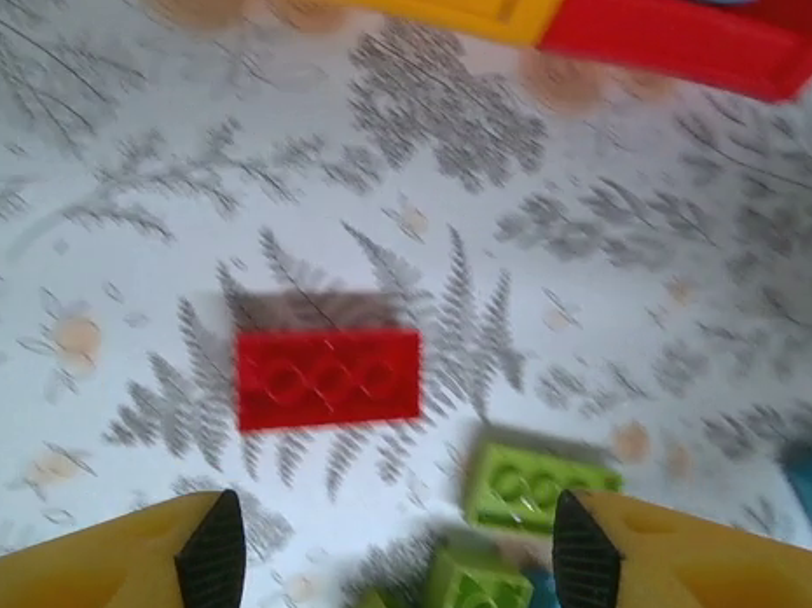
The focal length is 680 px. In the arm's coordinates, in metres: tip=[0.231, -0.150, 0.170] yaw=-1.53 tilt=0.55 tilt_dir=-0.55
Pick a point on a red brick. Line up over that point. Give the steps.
Red brick: at (329, 378)
Going straight down, the gripper lands at: (262, 380)
Error right in the picture ~ 0.023 m
Error up in the picture ~ -0.001 m
Picture right, in the arm's axes = (cos(yaw), sin(yaw)) = (cos(-1.53), sin(-1.53)) = (0.041, -0.999)
Picture up, in the arm's axes = (-sin(yaw), cos(yaw)) = (0.999, 0.041)
Move = error right * picture right + error up * picture up = 0.023 * (0.041, -0.999) + (-0.001) * (0.999, 0.041) = (0.000, -0.023) m
Target = tip + move = (0.231, -0.150) + (0.000, -0.023) = (0.231, -0.173) m
Length of the move = sqrt(0.000**2 + (-0.023)**2) = 0.023 m
Lined up already (within 0.02 m)? 0.023 >= 0.02, so no
